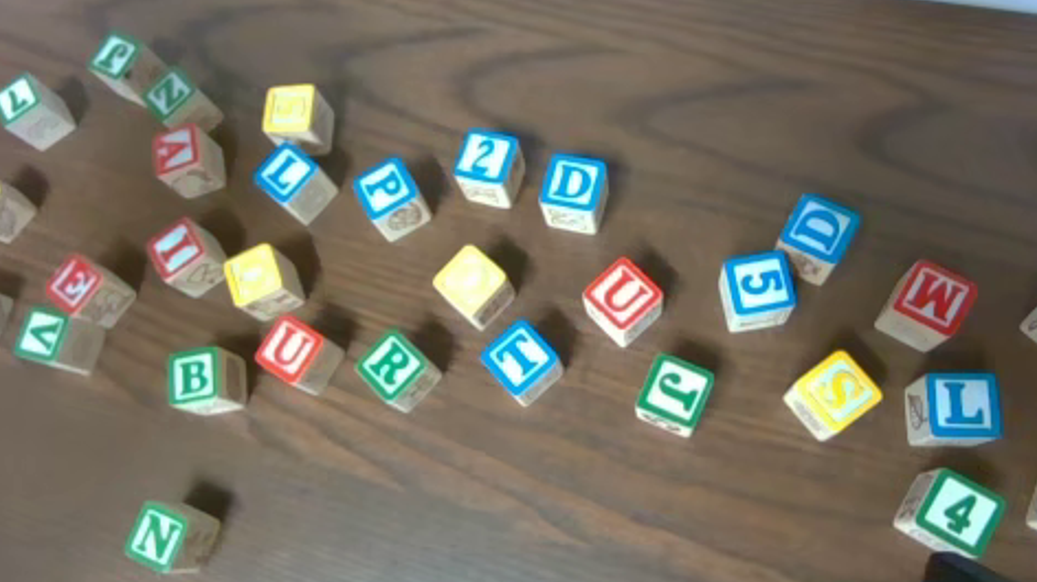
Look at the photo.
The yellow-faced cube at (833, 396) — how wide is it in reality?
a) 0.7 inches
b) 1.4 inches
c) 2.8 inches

b

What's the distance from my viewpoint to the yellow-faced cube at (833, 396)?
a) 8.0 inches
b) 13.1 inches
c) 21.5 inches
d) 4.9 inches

b

